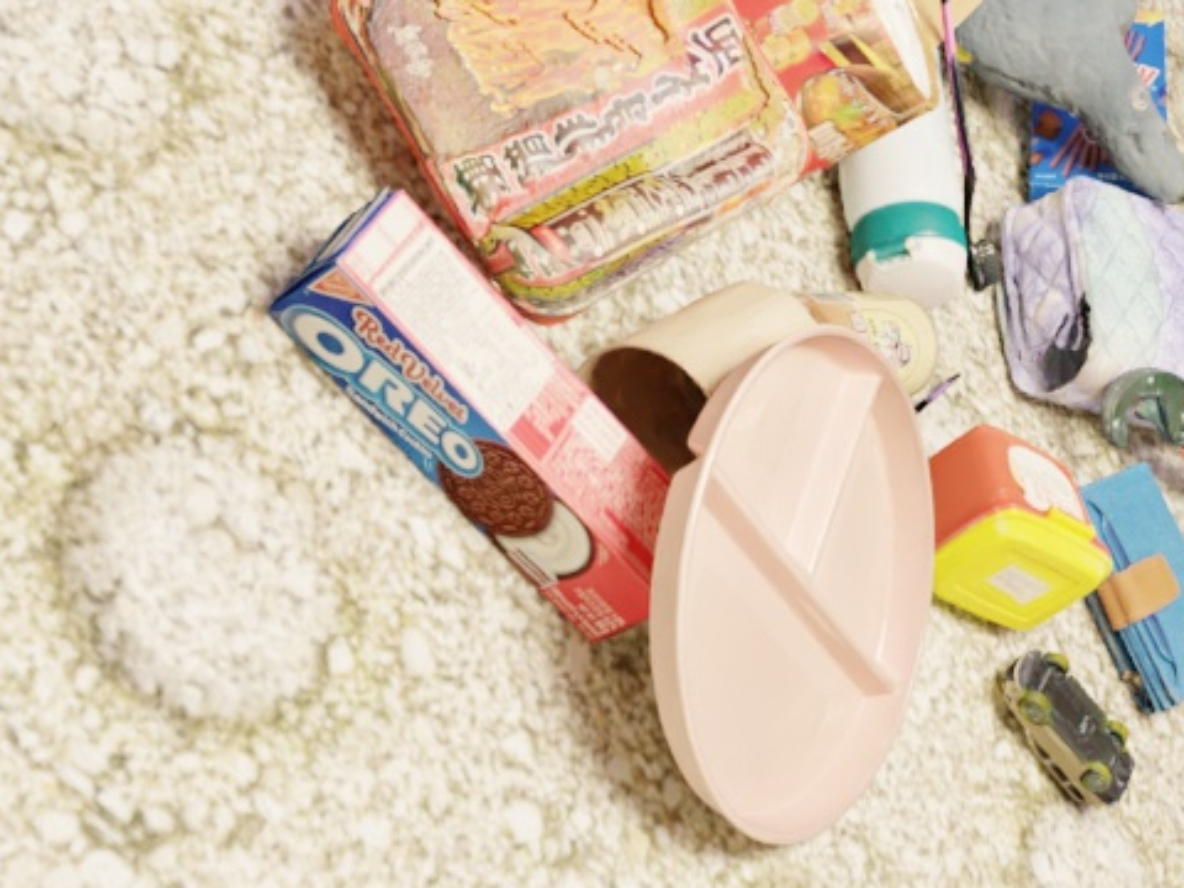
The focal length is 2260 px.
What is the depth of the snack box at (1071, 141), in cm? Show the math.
Endpoints: (1134, 19), (1134, 188)
Physical span ≈ 10.7 cm
Span in the image = 188 − 19 = 169 px
Distance = focal length × physical span ÷ span in the image = 2260 × 10.7 ÷ 169 = 143.1 cm
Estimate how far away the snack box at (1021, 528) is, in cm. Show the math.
Endpoints: (1012, 434), (1012, 629)
Physical span ≈ 10.2 cm
Span in the image = 629 − 434 = 195 px
Distance = focal length × physical span ÷ span in the image = 2260 × 10.2 ÷ 195 = 118.2 cm
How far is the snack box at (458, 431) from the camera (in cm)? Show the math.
Endpoints: (311, 258), (650, 609)
Physical span ≈ 20.6 cm
Span in the image = √((650 − 311)² + (609 − 258)²) = 488 px
Distance = focal length × physical span ÷ span in the image = 2260 × 20.6 ÷ 488 = 95.4 cm
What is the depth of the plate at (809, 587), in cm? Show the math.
Endpoints: (818, 325), (776, 846)
Physical span ≈ 23.2 cm
Span in the image = √((818 − 776)² + (846 − 325)²) = 523 px
Distance = focal length × physical span ÷ span in the image = 2260 × 23.2 ÷ 523 = 100.3 cm
